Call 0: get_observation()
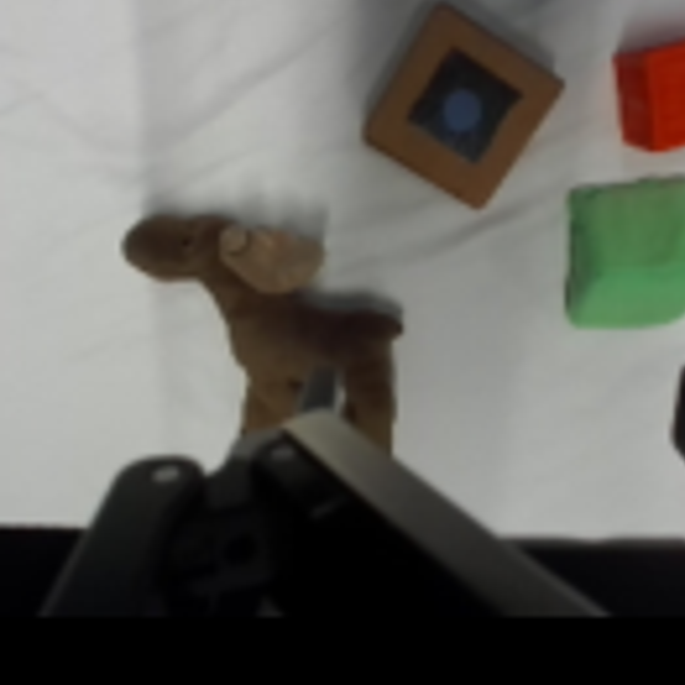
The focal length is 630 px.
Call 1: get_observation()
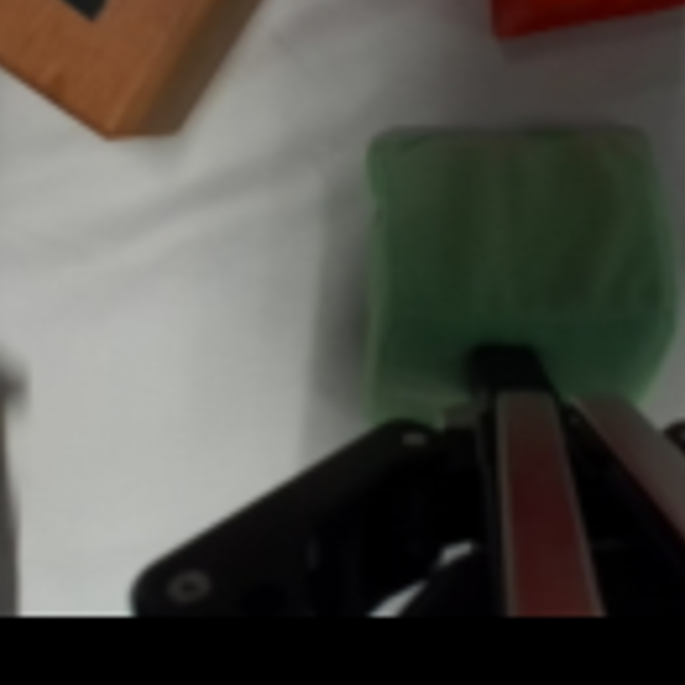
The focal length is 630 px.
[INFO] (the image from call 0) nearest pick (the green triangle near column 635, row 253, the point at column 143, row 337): the green triangle near column 635, row 253
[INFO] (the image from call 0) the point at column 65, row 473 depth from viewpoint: 21 inches
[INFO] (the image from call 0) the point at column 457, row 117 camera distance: 14 inches
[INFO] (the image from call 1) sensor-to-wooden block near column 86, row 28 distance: 6 inches
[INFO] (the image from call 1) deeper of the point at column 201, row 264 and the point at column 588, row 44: the point at column 201, row 264
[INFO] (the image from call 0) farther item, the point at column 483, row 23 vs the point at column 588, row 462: the point at column 588, row 462
